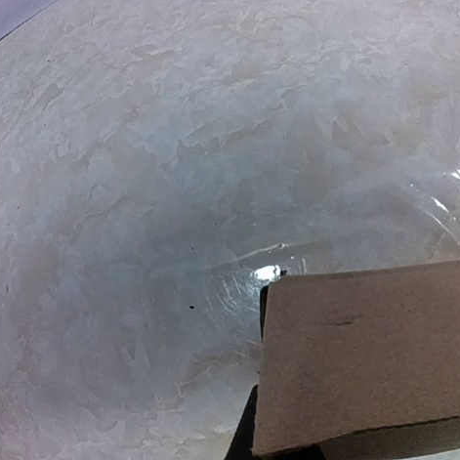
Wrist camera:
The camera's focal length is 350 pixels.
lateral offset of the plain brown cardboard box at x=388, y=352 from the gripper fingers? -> Roughly 0.025 meters right for the plain brown cardboard box at x=388, y=352.
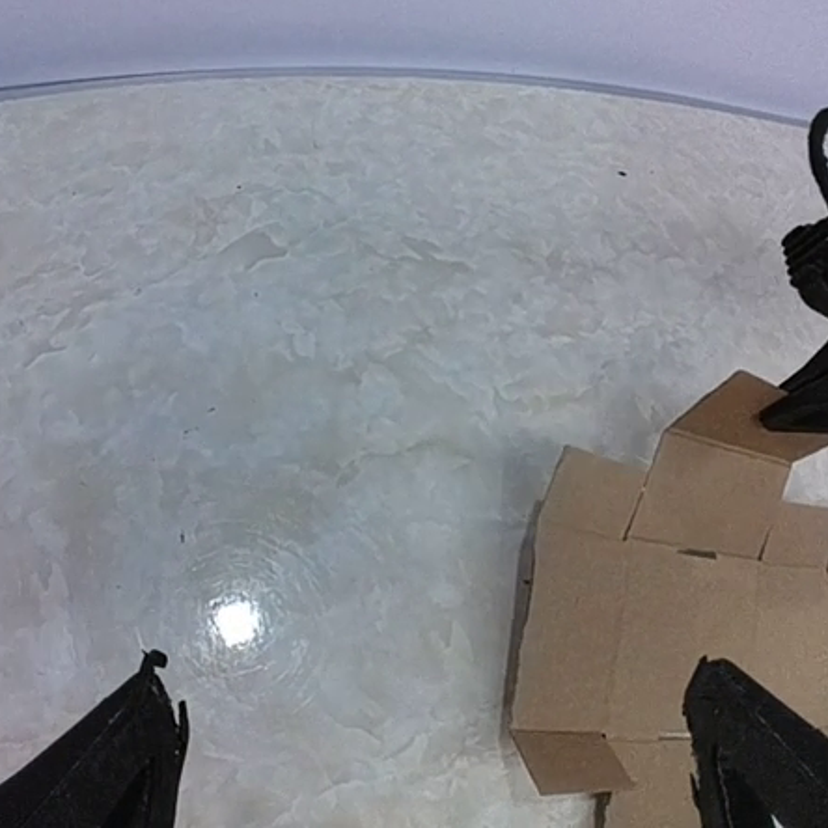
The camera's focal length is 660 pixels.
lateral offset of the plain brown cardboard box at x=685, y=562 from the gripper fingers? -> Roughly 0.150 meters right for the plain brown cardboard box at x=685, y=562.
